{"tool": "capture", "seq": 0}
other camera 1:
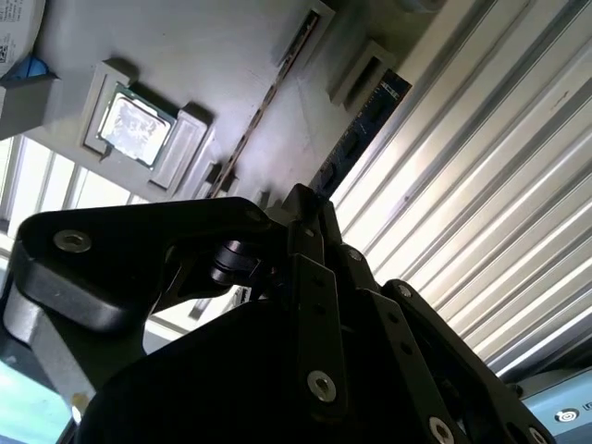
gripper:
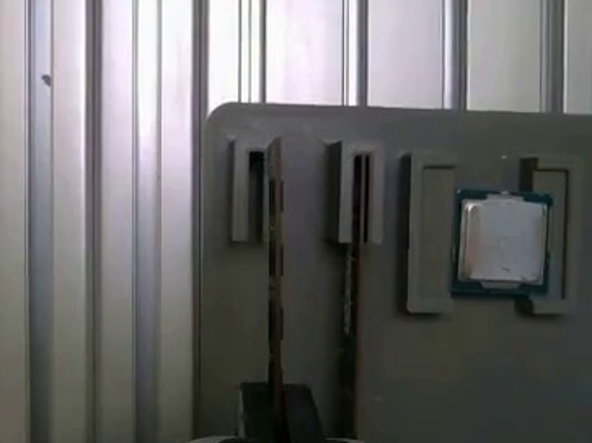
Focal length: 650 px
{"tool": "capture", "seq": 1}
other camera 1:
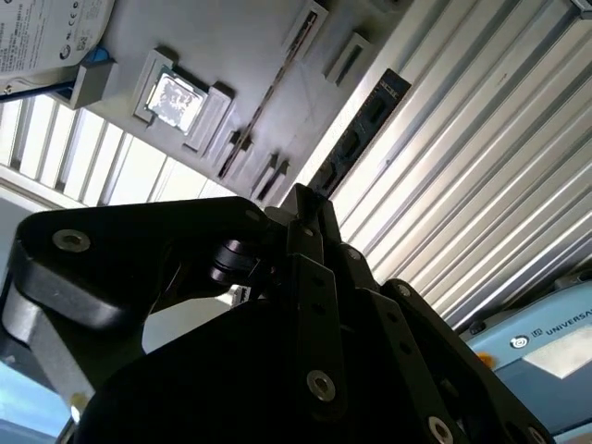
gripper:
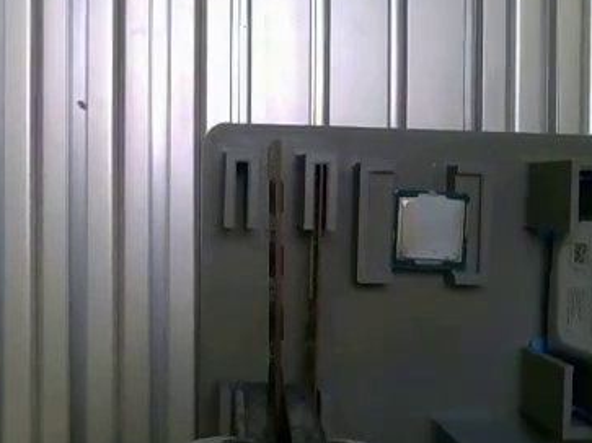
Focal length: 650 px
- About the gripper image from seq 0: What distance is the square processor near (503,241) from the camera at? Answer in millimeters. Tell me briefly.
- Close to 238 millimeters.
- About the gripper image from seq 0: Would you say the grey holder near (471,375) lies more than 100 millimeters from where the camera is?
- Yes
